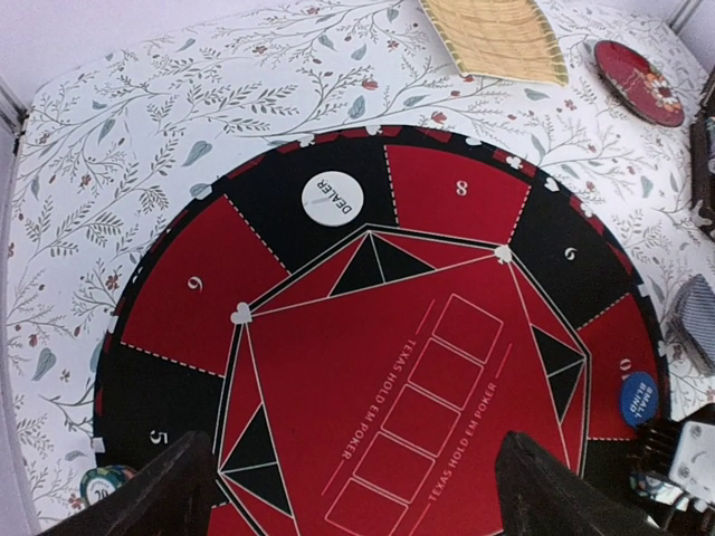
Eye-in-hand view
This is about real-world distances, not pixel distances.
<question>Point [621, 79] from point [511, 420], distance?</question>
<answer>0.451 meters</answer>
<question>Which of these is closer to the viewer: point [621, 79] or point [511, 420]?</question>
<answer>point [511, 420]</answer>
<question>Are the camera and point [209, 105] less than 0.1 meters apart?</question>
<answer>no</answer>
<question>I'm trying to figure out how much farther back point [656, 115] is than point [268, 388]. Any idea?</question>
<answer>0.118 meters</answer>
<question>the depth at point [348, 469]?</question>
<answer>0.226 meters</answer>
